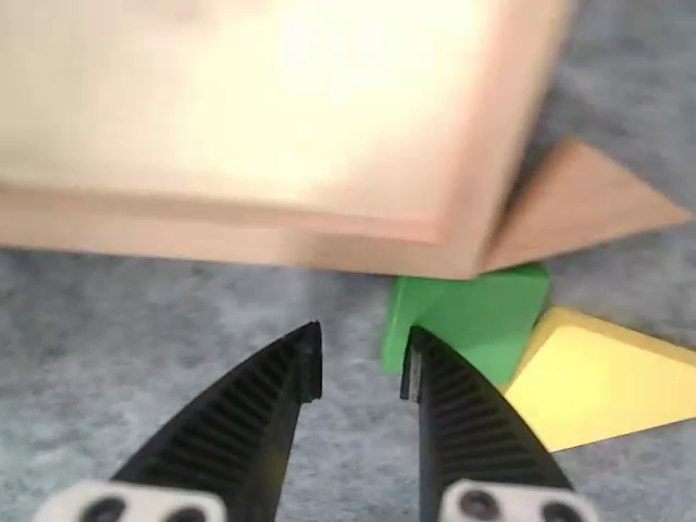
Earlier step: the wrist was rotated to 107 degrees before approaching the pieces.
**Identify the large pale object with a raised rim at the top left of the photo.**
It looks like a shallow wooden tray.

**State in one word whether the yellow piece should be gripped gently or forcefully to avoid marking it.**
Gently

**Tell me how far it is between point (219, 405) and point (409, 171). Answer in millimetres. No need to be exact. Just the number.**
60

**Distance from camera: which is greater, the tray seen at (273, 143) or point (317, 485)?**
point (317, 485)

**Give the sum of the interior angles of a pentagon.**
540 degrees

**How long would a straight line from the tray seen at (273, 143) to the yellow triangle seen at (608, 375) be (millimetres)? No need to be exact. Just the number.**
104

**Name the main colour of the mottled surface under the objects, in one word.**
Grey

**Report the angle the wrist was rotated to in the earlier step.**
107 degrees

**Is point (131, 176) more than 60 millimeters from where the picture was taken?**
Yes.

